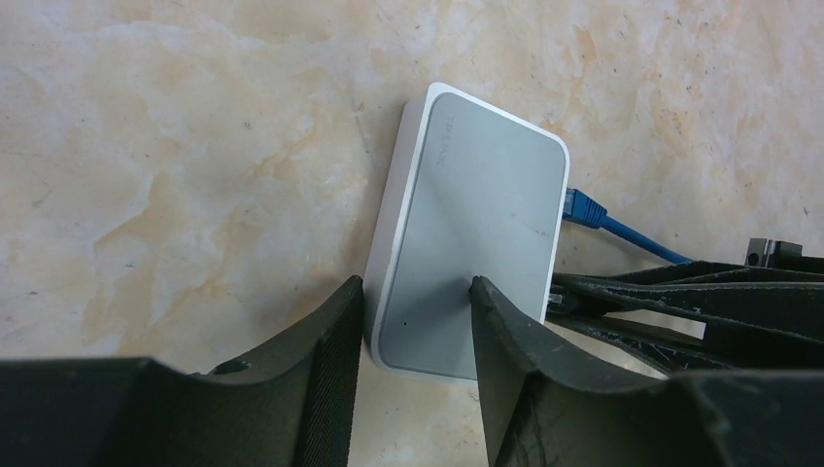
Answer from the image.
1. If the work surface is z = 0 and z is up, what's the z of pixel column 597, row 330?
1.1 inches
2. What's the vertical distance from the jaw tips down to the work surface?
0.7 inches
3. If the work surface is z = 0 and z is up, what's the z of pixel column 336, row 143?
0.0 inches
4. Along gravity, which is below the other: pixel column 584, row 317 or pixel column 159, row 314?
Pixel column 159, row 314
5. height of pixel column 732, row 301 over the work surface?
2.7 inches
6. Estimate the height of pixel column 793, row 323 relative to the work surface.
3.3 inches
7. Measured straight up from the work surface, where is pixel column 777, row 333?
3.2 inches
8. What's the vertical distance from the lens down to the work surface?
6.0 inches
